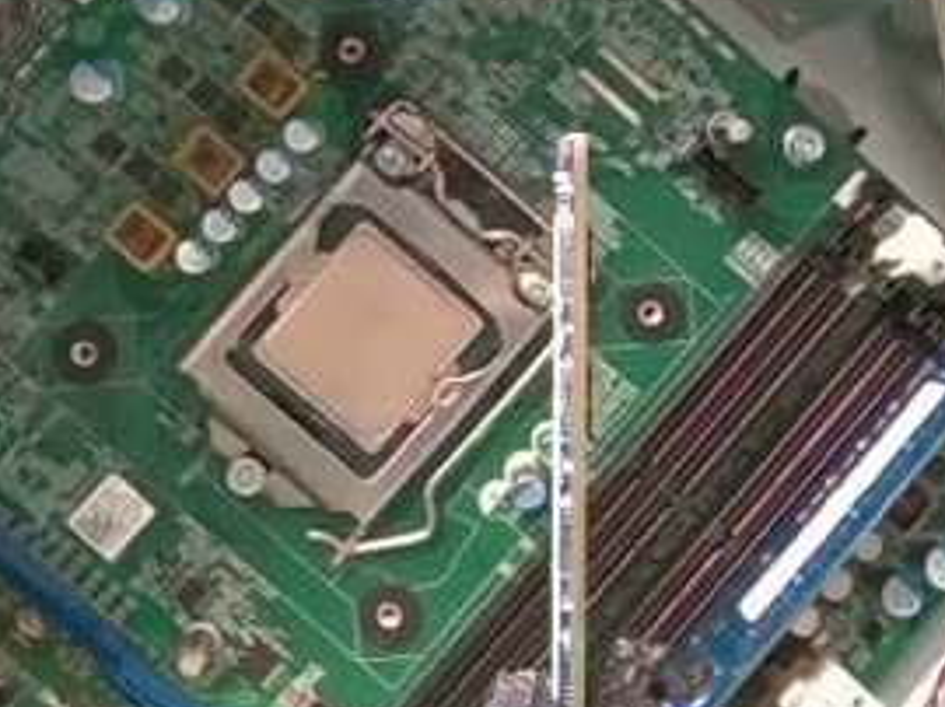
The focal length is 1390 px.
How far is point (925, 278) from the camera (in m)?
0.26
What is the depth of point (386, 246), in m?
0.26
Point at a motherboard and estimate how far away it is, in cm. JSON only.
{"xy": [50, 397], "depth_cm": 26.1}
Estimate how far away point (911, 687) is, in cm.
28.0
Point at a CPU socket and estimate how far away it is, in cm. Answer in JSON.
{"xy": [386, 327], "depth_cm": 25.8}
